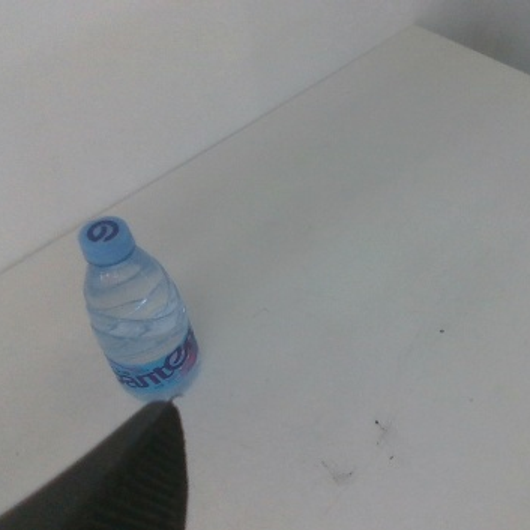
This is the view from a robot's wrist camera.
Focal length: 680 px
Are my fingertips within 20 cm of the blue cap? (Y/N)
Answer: N
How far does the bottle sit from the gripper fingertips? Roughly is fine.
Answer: 37 cm from the fingertips.
